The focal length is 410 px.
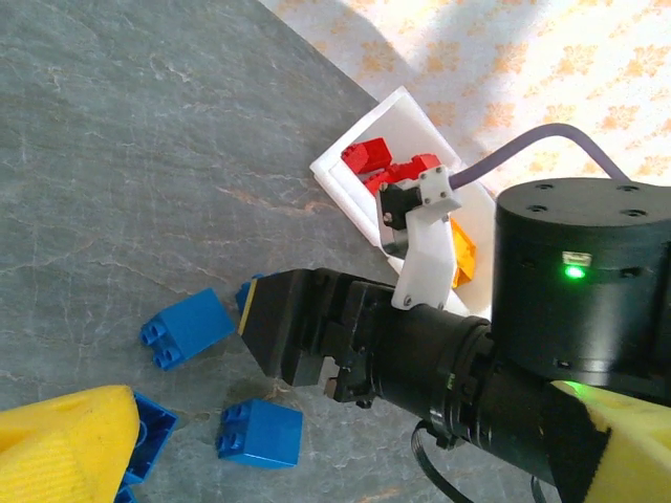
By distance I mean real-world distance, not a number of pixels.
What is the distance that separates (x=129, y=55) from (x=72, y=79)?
6.2 cm

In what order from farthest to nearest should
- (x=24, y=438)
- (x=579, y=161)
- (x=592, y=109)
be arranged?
(x=579, y=161) > (x=592, y=109) > (x=24, y=438)

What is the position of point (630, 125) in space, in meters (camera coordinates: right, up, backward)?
(0.486, 0.206, -0.661)

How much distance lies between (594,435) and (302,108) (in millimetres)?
457

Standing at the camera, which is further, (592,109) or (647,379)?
(592,109)

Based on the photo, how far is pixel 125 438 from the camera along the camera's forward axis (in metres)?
0.09

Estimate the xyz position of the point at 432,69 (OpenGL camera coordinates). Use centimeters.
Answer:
(15.1, 27.1, -60.8)

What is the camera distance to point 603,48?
568mm

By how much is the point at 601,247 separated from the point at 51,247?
0.892 feet

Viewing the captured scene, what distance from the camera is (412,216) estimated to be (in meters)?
0.22

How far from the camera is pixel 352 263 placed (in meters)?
0.42

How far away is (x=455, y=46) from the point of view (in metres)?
0.58

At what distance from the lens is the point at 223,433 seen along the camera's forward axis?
0.836ft

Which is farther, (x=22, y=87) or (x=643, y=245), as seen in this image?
(x=22, y=87)

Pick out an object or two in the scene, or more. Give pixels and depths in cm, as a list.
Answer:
- green light (572,272): 12.8 cm

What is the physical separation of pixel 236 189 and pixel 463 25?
1.363 ft

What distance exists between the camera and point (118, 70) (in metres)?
0.33

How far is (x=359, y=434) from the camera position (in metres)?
0.33
